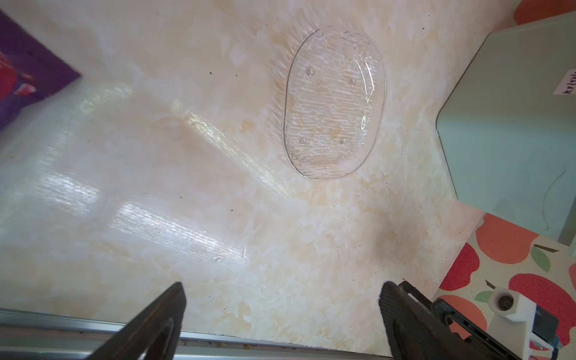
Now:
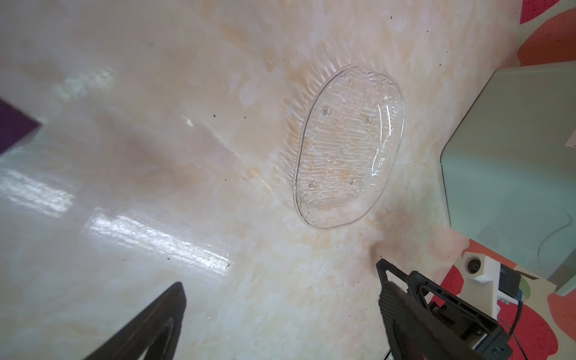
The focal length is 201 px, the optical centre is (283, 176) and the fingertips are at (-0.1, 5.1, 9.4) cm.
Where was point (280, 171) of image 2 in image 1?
[272, 126]
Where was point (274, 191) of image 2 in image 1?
[268, 145]
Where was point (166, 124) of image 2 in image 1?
[172, 78]
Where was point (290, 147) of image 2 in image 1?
[279, 104]
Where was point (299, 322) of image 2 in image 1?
[303, 277]
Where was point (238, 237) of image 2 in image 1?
[238, 184]
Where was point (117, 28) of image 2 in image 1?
out of view
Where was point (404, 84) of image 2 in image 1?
[386, 47]
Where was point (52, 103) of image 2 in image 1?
[88, 59]
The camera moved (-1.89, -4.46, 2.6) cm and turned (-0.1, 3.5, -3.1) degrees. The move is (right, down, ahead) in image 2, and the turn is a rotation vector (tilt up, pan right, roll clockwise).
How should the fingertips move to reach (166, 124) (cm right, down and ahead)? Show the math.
Match in image 1: (172, 78)
Lens distortion: small, but non-square pixels can throw off triangulation
Depth by eye ≈ 12.1 cm
Right of the camera ≈ -7.1 cm
Down from the camera ≈ -2.9 cm
Offset = (right, down, depth) − fingertips = (-7.1, -2.9, 12.1) − (-0.1, 5.1, 9.4) = (-7.0, -8.0, 2.7) cm
Between the fingers? no
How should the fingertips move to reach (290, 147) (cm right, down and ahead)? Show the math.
Match in image 1: (279, 104)
Lens distortion: small, but non-square pixels can throw off triangulation
Depth by eye ≈ 17.5 cm
Right of the camera = (x − centre x) × depth ÷ focal length = (290 − 283) × 17.5 ÷ 201 = 0.6 cm
Down from the camera = (y − centre y) × depth ÷ focal length = (147 − 176) × 17.5 ÷ 201 = -2.5 cm
Offset = (right, down, depth) − fingertips = (0.6, -2.5, 17.5) − (-0.1, 5.1, 9.4) = (0.7, -7.6, 8.1) cm
Between the fingers? no
